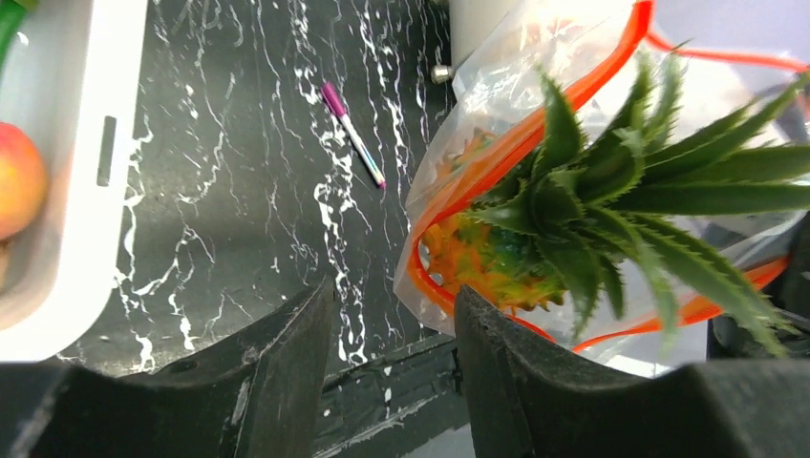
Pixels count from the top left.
Which one's closer to my fingers, the long matte green leaf located at (701, 199) or the pineapple located at (569, 217)?
A: the long matte green leaf
B: the pineapple
B
